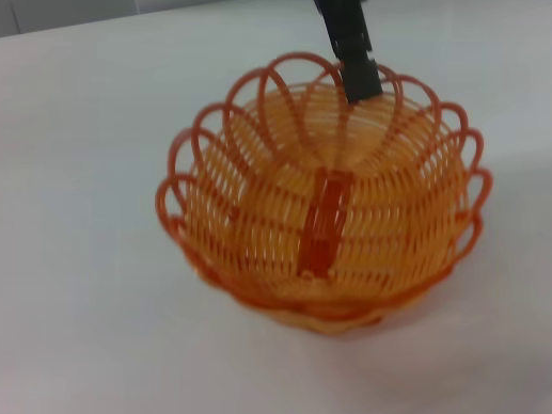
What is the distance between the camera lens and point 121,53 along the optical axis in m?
0.610

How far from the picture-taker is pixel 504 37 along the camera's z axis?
55.0cm

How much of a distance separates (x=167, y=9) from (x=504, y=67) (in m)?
0.419

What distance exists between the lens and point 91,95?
0.521 meters

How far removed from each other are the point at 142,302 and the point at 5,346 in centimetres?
5.8

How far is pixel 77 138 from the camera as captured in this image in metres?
0.452

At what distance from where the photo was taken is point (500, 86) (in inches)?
18.08

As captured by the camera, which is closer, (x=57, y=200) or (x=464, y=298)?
(x=464, y=298)

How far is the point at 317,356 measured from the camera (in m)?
0.250

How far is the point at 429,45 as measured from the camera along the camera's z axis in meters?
0.551

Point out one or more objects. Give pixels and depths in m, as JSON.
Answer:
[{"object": "basket", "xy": [325, 218], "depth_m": 0.302}]

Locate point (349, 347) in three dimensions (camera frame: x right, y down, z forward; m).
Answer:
(0.029, 0.055, 0.253)

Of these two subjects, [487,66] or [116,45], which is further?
[116,45]

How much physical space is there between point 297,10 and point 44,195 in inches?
15.70

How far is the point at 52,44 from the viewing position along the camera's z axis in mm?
656

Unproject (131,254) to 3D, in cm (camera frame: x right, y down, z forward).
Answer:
(-7.2, 2.4, 32.3)

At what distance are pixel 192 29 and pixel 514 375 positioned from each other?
51.8 cm

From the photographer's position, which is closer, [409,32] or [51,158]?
[51,158]
